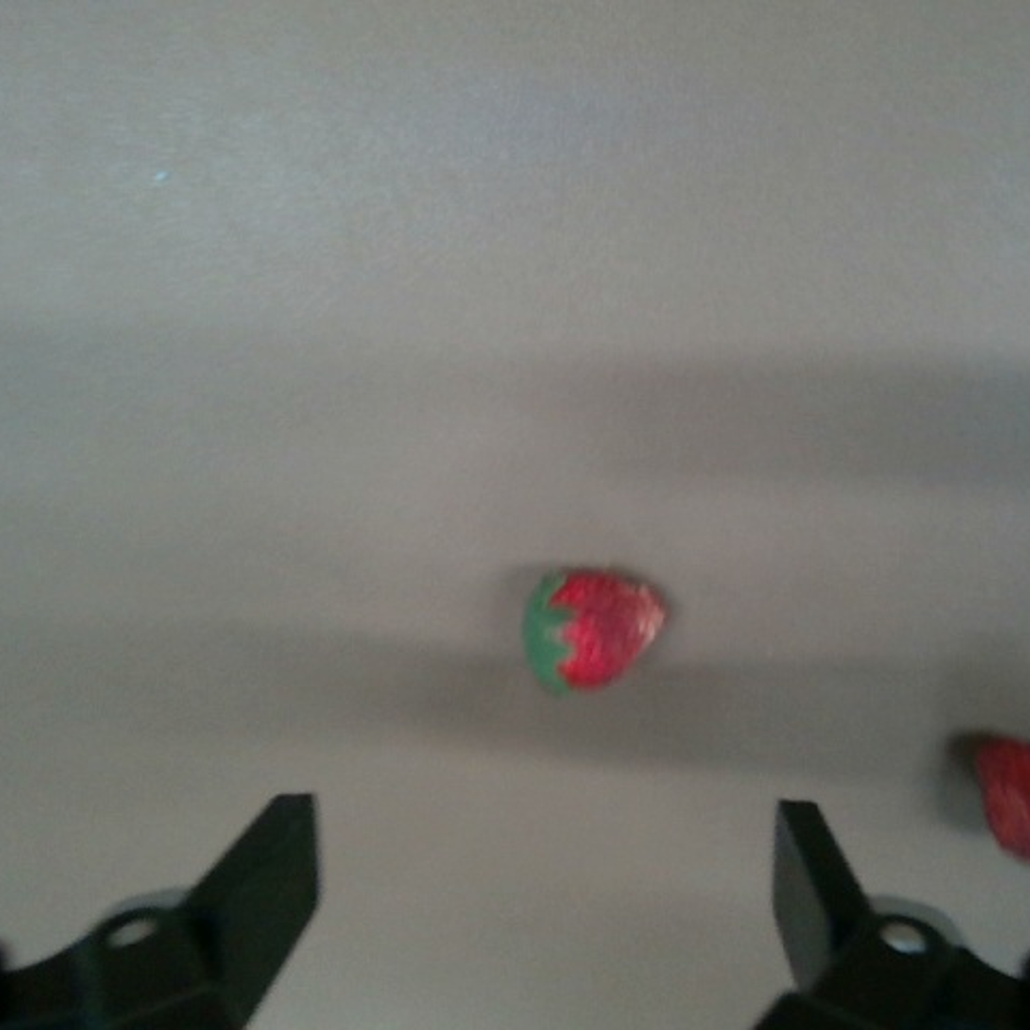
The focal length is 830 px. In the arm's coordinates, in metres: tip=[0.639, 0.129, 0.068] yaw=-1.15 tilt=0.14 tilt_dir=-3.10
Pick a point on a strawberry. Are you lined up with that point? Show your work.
Strawberry: pixel (591, 621)
Spot straight below the gripper: (574, 705)
Offset right in the picture ≈ 0.005 m
Offset up in the picture ≈ 0.023 m
Picture right, in the arm's axes = (cos(yaw), sin(yaw)) = (cos(-1.15), sin(-1.15)) = (0.408, -0.913)
Picture up, in the arm's axes = (-sin(yaw), cos(yaw)) = (0.913, 0.408)
Move = offset right × picture right + offset up × picture up = 0.005 × (0.408, -0.913) + 0.023 × (0.913, 0.408) = (0.023, 0.005) m
New position = tip + move = (0.639, 0.129) + (0.023, 0.005) = (0.662, 0.134) m
Distance to move = √(0.023² + 0.005²) = 0.024 m
Lined up (within 0.02 m)? 0.024 ≥ 0.02, so no
